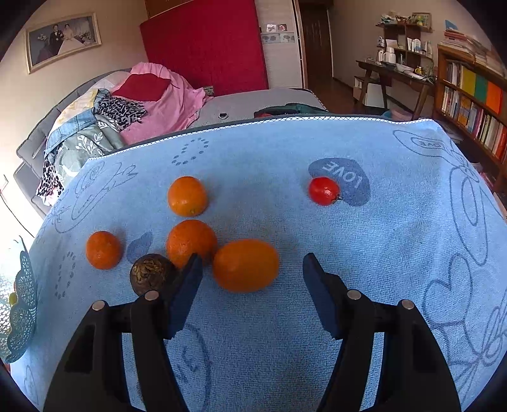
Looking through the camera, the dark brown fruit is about 12.3 cm away.
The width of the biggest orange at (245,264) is 4.2 cm.
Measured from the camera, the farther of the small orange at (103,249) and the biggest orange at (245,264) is the small orange.
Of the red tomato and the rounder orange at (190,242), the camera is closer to the rounder orange.
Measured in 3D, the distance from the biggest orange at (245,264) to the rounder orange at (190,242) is 3.9 cm.
